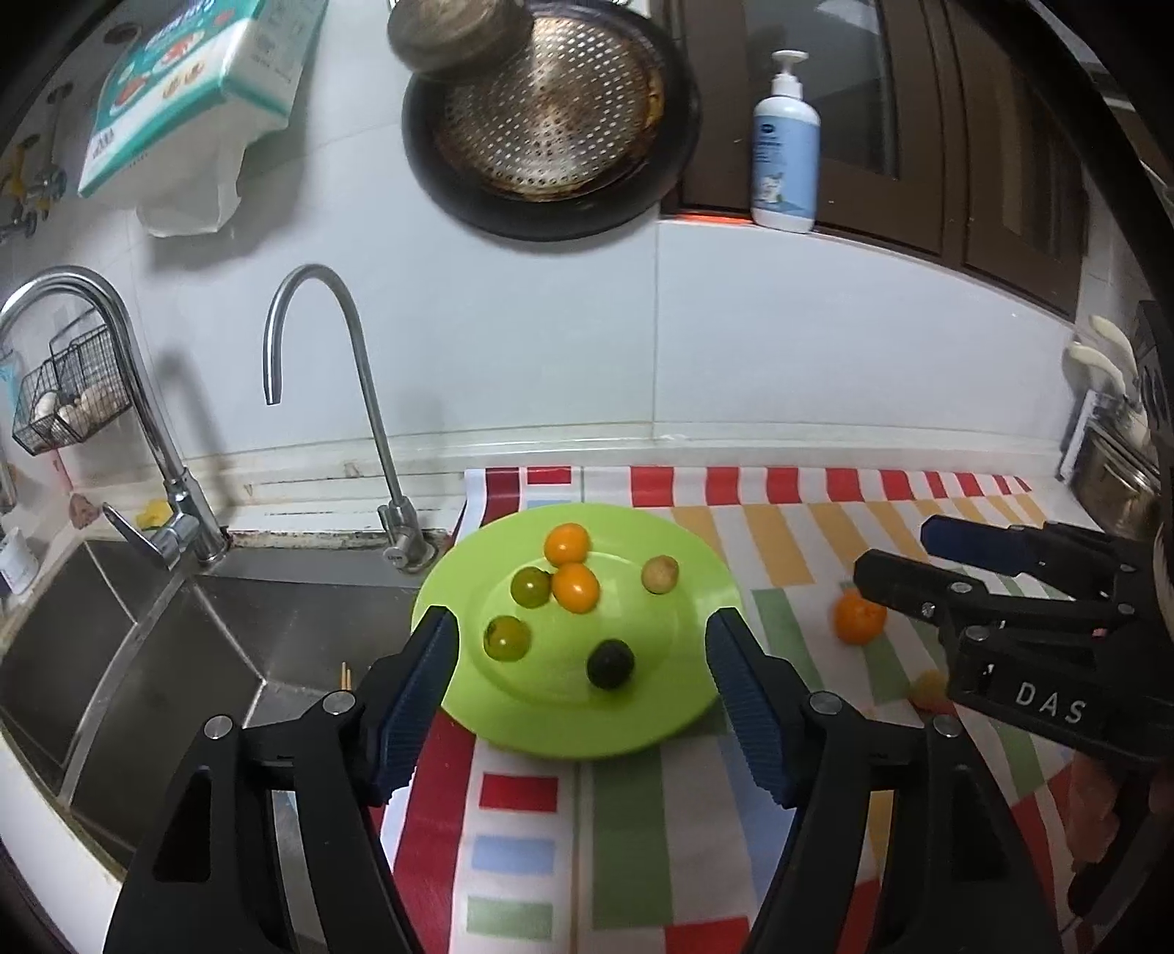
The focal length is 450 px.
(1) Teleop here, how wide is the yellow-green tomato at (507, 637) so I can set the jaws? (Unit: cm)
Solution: 2.8cm
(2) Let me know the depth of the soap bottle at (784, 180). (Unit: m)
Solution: 0.286m
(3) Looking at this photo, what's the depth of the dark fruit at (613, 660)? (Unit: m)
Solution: 0.240m
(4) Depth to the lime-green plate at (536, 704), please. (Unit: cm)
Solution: 23.8cm
